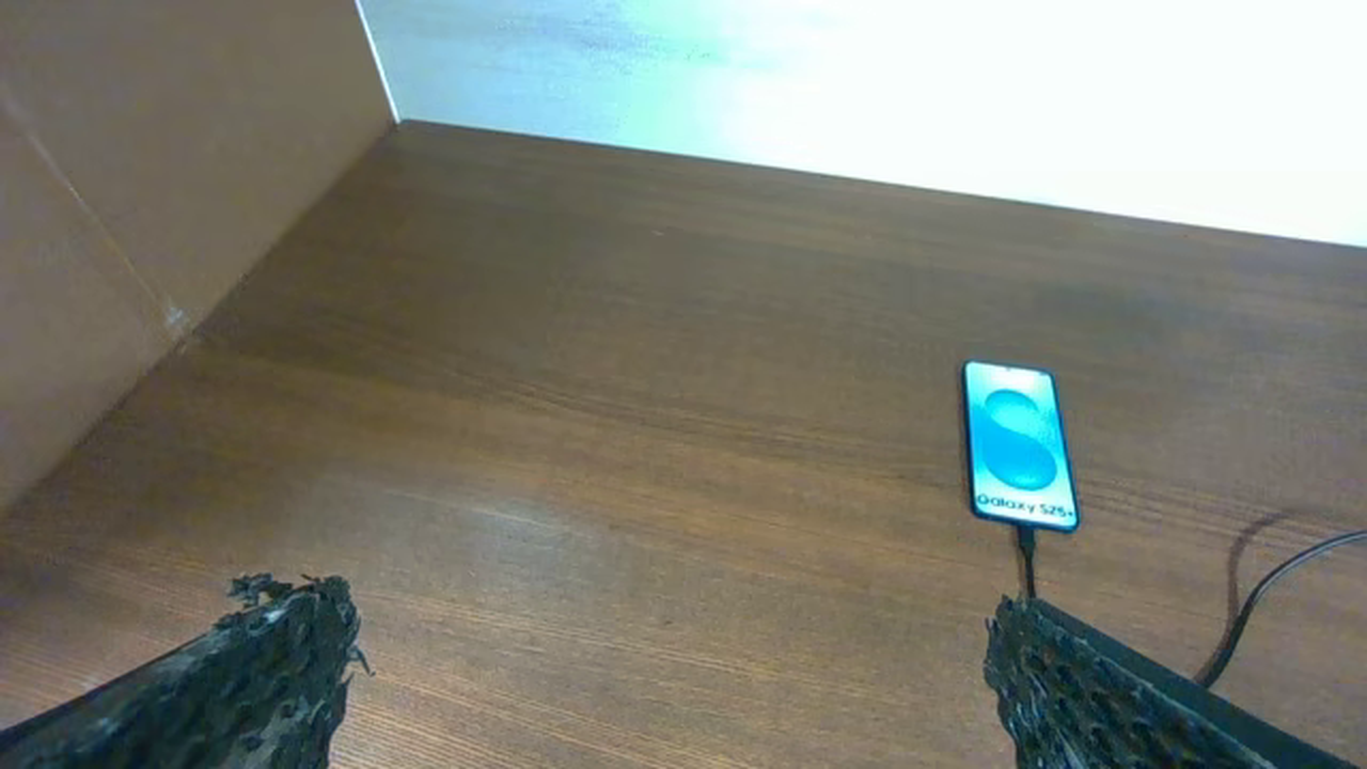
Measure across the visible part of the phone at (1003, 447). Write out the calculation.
Real size ≈ 7.9 cm
Endpoints: (969, 450), (1065, 443)
Size in the image = sqrt((1065 - 969)^2 + (450 - 443)^2) = 96 px
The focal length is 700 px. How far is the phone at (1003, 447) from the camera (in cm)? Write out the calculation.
Distance from the camera = focal length * real size / size in the image = 700 * 7.9 / 96 = 57.6 cm
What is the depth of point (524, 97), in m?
0.831
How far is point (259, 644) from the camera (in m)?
0.076
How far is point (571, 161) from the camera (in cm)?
82.6
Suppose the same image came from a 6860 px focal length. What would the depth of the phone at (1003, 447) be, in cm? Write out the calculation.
Distance from the camera = focal length * real size / size in the image = 6860 * 7.9 / 96 = 564.5 cm
